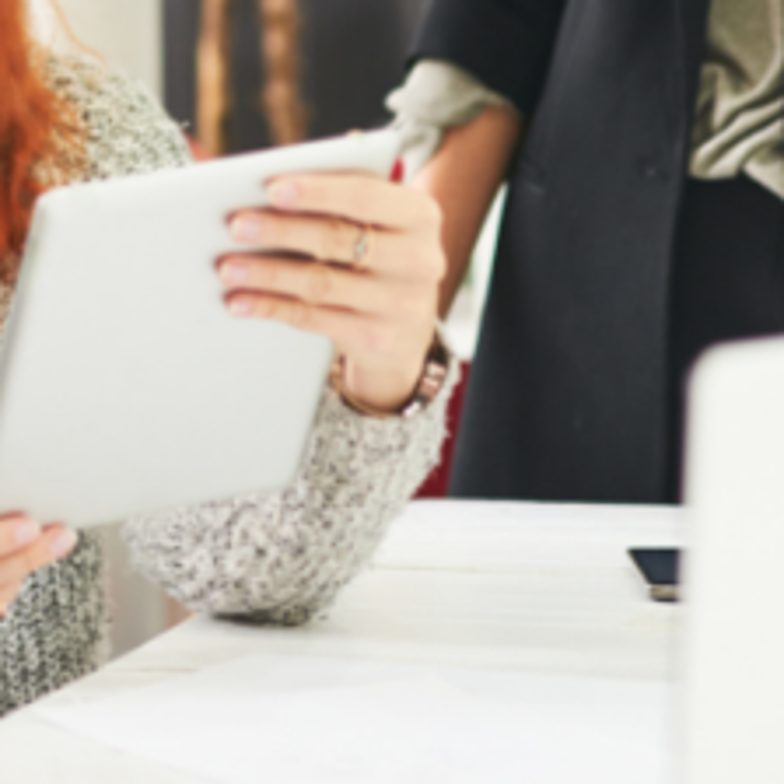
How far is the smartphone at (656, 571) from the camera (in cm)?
219.9
